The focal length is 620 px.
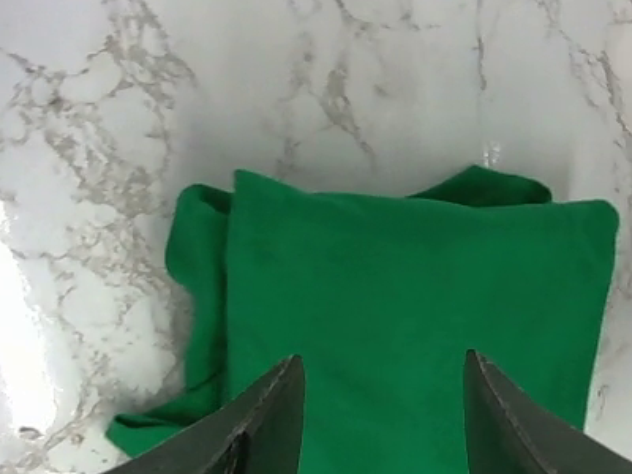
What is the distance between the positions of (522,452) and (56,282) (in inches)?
8.72

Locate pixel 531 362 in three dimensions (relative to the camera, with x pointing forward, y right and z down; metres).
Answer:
(0.275, 0.100, 0.058)

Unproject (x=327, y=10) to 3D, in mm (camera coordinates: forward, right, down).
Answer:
(269, 6, -95)

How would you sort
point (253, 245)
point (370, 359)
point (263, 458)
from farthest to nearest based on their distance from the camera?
point (370, 359) → point (253, 245) → point (263, 458)

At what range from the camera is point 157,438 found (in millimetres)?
265

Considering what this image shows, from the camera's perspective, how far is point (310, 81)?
0.272m

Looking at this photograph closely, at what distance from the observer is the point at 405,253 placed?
245mm

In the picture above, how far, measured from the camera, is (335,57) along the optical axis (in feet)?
0.897

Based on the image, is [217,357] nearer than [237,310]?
No

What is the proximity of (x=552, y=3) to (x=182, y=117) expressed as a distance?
183mm

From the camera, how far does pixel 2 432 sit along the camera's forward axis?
26.4 cm

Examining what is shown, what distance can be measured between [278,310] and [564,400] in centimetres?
15.1

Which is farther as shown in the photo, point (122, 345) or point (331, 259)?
point (122, 345)

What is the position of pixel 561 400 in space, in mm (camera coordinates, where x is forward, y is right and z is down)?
(286, 120, 80)

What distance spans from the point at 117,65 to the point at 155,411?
0.472ft

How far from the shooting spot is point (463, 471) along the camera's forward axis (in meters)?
0.273

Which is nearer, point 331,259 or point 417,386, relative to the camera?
point 331,259

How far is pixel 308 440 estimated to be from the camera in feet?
0.847

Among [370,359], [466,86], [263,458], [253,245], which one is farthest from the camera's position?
[466,86]

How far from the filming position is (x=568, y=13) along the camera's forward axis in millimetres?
300

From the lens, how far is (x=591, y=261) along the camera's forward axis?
267 mm

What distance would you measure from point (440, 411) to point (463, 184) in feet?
0.358

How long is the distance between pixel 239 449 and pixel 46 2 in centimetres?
20.9
